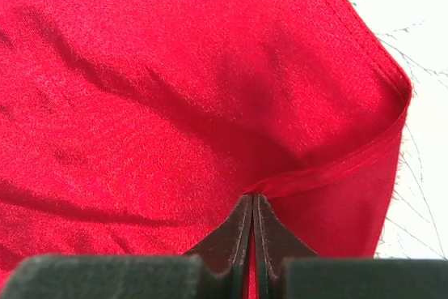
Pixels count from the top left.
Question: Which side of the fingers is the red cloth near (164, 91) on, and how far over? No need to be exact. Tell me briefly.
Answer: I'd say 4 centimeters to the left.

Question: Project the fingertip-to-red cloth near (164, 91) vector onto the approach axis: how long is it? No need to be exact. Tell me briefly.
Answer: Still 4 centimeters.

